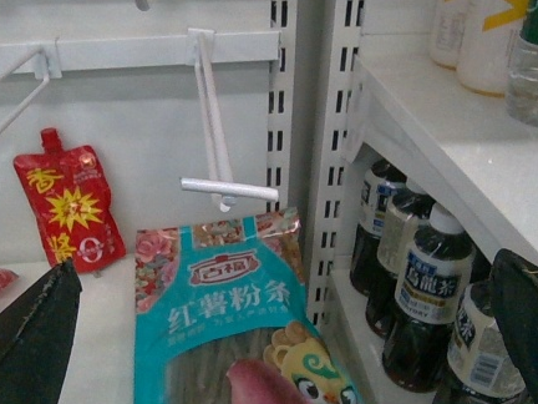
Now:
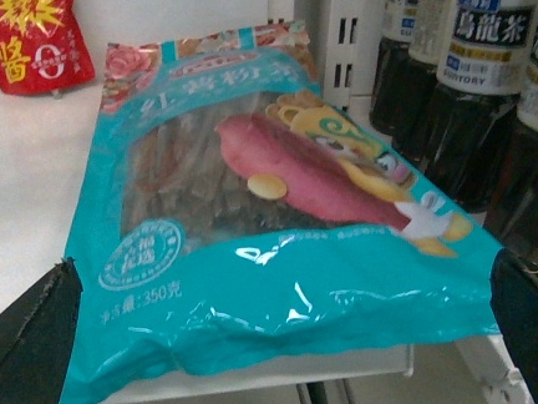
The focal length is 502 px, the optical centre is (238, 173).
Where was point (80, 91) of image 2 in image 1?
[114, 266]
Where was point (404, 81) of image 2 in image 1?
[375, 268]
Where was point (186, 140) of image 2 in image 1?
[205, 376]
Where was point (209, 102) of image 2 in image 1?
[222, 335]
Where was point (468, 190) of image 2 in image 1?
[421, 376]
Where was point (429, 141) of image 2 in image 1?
[392, 329]
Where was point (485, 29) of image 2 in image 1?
[426, 284]
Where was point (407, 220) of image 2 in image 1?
out of view
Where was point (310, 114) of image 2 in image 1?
[296, 351]
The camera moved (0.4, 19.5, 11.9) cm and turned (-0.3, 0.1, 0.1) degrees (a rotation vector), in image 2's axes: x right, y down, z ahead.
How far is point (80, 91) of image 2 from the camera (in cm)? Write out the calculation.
In image 1: (114, 266)
Lens distortion: small
Corrected for the turn = (114, 266) rotated by (0.3, -0.1, -0.1) degrees = (113, 264)
Parallax in y = 264 − 91 = 173 px
Pixels from centre = 264 − 173 = 91 px
Depth = (focal length × move down − pixels from centre × move ahead) ÷ parallax = (502 × 19.5 − 91 × 11.9) ÷ 173 = (9789 − 1082.9) ÷ 173 = 8706.1 ÷ 173 = 50.3 cm
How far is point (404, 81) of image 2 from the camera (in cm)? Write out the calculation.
In image 1: (375, 268)
Lens distortion: small
Corrected for the turn = (375, 268) rotated by (0.3, -0.1, -0.1) degrees = (374, 265)
Parallax in y = 265 − 81 = 184 px
Pixels from centre = 265 − 173 = 92 px
Depth = (focal length × move down − pixels from centre × move ahead) ÷ parallax = (502 × 19.5 − 92 × 11.9) ÷ 184 = (9789 − 1094.8) ÷ 184 = 8694.2 ÷ 184 = 47.3 cm
